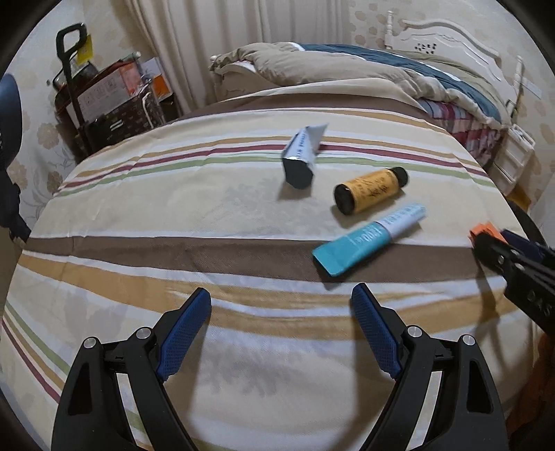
Along the camera's depth axis, how much farther is the spot at pixel <219, 228> than the spot at pixel <123, 358>?
[A] 163 millimeters
[B] 99 millimeters
B
What distance is the spot at pixel <240, 275> from the camera at?
[A] 131 millimeters
[B] 210 millimeters
A
Looking at this photo, what's the depth of the spot at pixel <237, 390>?
[A] 129 millimeters
[B] 61 millimeters
[C] 89 millimeters
[D] 187 millimeters
C
How far do you reckon the spot at pixel <194, 251> is from the spot at pixel <219, 228>?
[A] 25 millimeters
[B] 49 millimeters
[C] 182 millimeters
[D] 94 millimeters
A
Is it the case that the spot at pixel <194, 251> is closer to the camera than the spot at pixel <453, 170>?
[A] Yes
[B] No
A
What's the 3D distance the spot at pixel <240, 275> to the spot at pixel <453, 170>?
[A] 126 millimeters
[B] 518 millimeters
[C] 256 millimeters
[D] 62 millimeters
C
How far off is the spot at pixel <304, 154> from whoever took this picture?
[A] 156 millimeters
[B] 288 millimeters
A
How far does the spot at pixel <304, 154> sit from the spot at pixel <123, 358>?
[A] 107 millimeters
[B] 169 millimeters
B
